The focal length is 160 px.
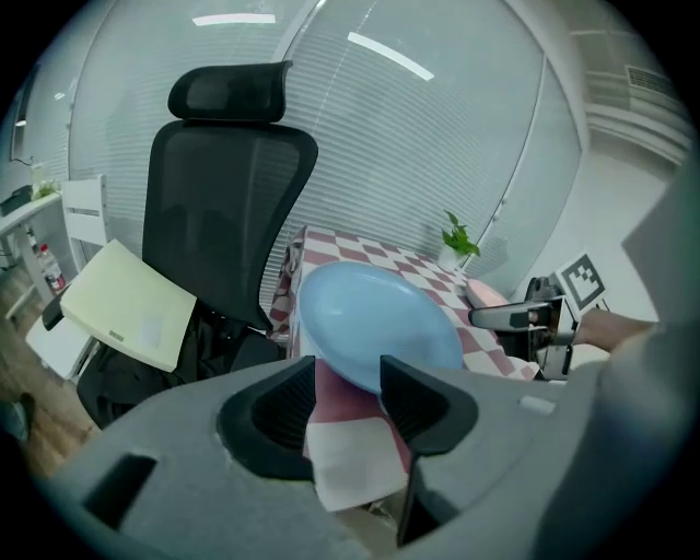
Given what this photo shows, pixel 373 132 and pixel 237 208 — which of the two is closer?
pixel 237 208

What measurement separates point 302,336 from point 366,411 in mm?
113

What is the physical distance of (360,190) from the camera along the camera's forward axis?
53.1 centimetres

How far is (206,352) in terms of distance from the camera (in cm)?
33.6

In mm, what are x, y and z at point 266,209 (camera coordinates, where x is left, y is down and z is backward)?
(180, -147, -318)

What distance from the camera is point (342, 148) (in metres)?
0.437

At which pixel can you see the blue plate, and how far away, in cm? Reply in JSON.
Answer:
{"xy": [378, 318], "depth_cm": 25.8}

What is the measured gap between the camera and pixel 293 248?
469 millimetres

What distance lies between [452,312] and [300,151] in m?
0.499

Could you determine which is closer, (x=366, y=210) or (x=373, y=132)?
(x=373, y=132)

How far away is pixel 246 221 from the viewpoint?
0.319m

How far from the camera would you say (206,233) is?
1.023 ft

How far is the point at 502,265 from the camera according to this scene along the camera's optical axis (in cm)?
96.0

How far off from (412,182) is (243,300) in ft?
2.234

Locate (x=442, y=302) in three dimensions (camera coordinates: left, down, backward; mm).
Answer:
(-233, 63, -384)

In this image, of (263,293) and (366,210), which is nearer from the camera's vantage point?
(366,210)

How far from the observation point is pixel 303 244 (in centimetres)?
40.0

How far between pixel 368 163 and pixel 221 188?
434mm
